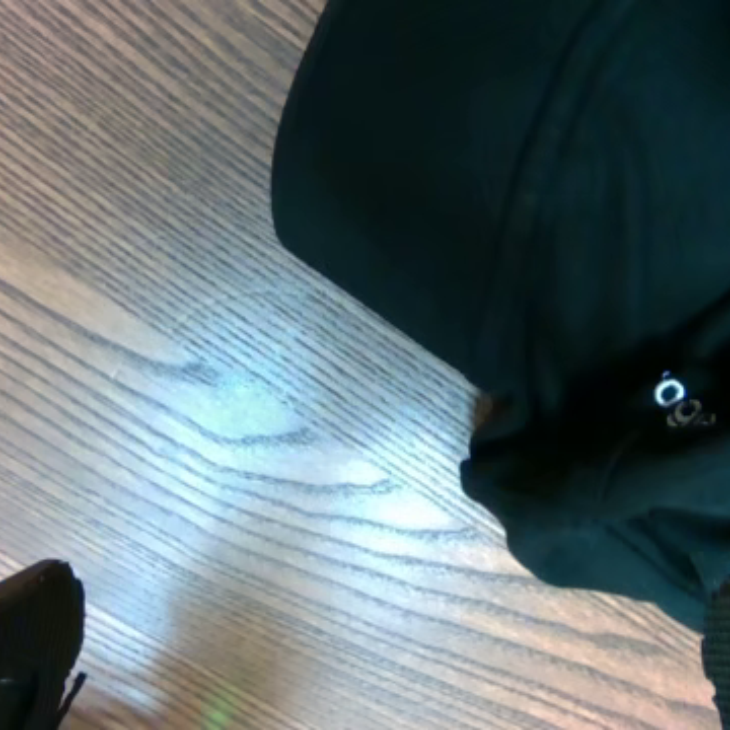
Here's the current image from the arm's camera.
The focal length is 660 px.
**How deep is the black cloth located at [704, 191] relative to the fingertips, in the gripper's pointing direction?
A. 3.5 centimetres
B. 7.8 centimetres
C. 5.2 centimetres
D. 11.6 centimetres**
B. 7.8 centimetres

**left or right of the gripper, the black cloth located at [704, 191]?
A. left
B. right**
B. right

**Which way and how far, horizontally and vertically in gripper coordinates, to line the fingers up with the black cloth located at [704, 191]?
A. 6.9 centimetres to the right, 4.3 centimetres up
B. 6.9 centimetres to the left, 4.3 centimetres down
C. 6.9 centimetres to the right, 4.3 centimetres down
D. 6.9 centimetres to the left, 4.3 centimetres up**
A. 6.9 centimetres to the right, 4.3 centimetres up

